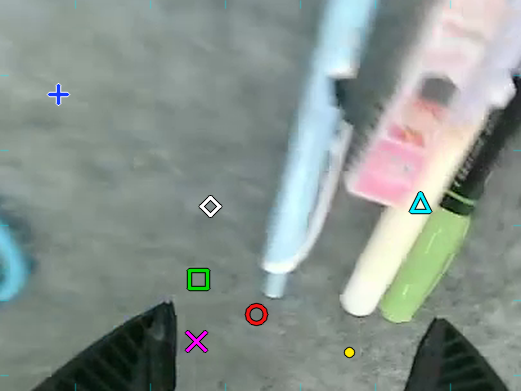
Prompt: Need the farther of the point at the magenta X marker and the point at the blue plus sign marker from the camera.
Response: The point at the magenta X marker

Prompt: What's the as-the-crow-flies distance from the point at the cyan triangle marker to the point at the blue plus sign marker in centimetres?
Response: 10.7 centimetres

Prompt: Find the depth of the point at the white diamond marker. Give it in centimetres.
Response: 18.0 centimetres

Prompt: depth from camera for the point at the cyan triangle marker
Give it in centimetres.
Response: 16.5 centimetres

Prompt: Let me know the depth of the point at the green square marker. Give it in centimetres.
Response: 18.9 centimetres

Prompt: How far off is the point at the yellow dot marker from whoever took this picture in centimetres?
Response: 20.2 centimetres

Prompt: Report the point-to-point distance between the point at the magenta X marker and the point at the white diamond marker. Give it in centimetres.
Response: 5.1 centimetres

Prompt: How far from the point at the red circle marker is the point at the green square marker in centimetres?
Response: 2.4 centimetres

